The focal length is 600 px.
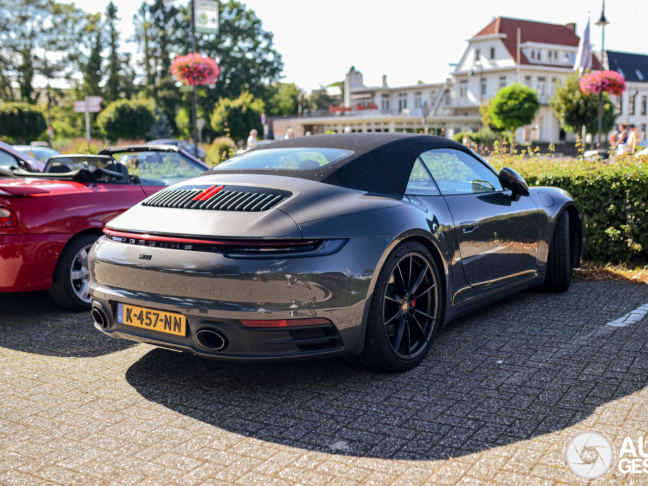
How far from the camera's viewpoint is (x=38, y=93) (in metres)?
58.6

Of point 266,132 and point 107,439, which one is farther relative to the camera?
point 266,132

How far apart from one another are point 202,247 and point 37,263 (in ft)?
7.53

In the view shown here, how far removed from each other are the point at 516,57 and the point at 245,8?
115ft

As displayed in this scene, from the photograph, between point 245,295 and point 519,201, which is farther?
point 519,201

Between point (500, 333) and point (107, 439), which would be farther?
point (500, 333)

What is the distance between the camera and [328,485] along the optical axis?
2310mm

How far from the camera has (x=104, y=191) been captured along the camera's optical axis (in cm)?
529

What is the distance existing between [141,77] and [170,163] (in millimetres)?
72450

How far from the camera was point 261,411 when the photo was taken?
3018 millimetres

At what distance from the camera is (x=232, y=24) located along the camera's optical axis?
7677cm

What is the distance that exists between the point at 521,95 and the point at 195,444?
5196 cm

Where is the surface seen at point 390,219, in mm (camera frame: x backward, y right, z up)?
(-3318, 370, 129)

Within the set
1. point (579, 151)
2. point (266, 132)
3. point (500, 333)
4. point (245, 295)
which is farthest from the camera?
point (266, 132)

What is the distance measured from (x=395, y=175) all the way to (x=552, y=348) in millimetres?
1535

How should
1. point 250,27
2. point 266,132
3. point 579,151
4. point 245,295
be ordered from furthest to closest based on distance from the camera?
point 250,27, point 266,132, point 579,151, point 245,295

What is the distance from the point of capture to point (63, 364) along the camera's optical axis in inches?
148

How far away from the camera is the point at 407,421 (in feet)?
9.37

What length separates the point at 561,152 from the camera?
5116 centimetres

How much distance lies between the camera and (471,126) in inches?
2775

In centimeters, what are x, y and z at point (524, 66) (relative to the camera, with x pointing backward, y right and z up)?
(-6225, 2088, 1840)

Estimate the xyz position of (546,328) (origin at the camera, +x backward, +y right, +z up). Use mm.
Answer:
(-4348, 1618, -624)

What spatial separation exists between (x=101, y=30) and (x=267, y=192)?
228 feet
